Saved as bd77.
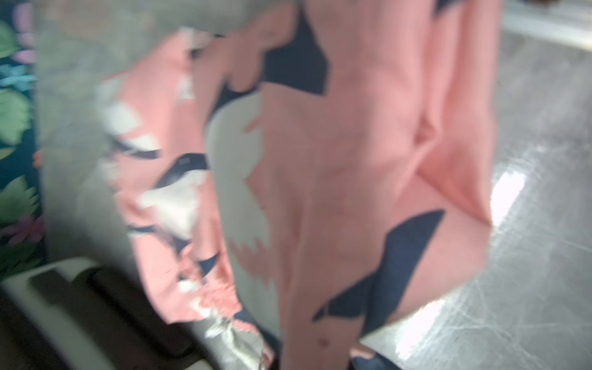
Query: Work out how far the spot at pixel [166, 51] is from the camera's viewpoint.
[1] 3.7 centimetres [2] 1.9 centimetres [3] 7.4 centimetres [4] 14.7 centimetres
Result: [4]
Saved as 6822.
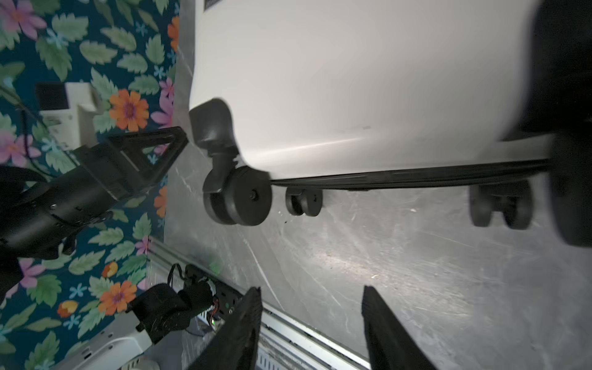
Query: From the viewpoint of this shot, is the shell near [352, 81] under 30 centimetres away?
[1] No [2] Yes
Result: [2]
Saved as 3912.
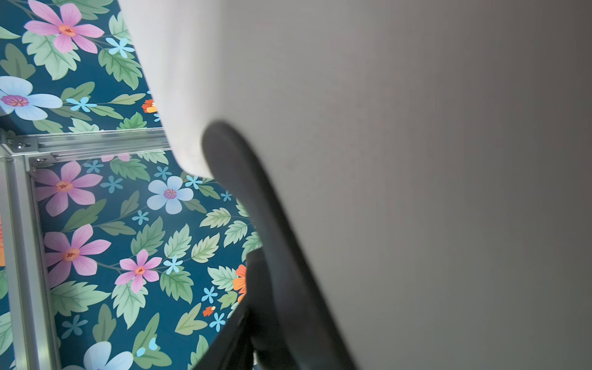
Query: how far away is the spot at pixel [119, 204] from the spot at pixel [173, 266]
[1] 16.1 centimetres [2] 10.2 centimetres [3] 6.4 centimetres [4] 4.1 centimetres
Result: [1]
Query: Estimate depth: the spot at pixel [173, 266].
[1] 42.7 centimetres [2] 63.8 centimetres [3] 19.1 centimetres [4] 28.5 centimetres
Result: [1]
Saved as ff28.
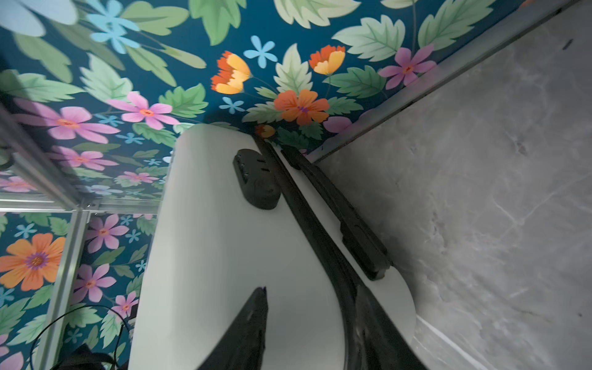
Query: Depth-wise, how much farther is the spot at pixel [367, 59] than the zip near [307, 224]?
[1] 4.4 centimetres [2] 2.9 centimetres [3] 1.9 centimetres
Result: [1]
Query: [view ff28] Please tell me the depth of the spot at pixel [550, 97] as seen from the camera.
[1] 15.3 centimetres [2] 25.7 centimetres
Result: [1]
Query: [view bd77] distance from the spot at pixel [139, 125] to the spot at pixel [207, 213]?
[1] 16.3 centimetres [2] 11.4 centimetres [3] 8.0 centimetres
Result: [3]
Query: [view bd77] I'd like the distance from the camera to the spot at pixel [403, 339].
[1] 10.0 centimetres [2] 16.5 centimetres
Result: [2]
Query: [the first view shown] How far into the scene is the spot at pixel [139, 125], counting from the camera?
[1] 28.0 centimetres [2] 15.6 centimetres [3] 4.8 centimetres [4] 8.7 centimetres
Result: [2]
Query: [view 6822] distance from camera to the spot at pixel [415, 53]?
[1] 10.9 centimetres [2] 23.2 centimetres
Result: [1]
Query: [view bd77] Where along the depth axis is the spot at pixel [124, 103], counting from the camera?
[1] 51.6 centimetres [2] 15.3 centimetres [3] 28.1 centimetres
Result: [2]
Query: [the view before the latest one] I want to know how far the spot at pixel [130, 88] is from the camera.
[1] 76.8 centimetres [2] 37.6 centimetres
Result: [2]
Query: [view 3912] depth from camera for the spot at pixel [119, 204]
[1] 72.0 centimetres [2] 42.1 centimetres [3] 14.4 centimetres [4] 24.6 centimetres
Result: [2]
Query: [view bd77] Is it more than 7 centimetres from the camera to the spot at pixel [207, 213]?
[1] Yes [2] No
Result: [1]
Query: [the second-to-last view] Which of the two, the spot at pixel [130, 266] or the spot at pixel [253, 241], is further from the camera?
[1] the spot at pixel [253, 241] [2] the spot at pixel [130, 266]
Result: [1]
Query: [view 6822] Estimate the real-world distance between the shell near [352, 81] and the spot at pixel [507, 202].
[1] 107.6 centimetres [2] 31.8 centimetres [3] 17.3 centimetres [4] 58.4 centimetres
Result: [3]
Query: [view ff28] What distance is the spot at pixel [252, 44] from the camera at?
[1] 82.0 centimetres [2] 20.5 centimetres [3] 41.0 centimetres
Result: [2]
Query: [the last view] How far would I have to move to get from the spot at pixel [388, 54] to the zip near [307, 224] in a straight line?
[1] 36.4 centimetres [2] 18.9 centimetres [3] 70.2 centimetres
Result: [2]
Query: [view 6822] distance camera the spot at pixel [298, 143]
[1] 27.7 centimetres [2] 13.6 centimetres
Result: [2]
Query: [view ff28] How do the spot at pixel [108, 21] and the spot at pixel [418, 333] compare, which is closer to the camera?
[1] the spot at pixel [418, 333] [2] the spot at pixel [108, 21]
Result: [2]
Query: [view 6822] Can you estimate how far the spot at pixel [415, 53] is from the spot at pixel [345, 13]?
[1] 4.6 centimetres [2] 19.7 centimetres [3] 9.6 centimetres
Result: [1]
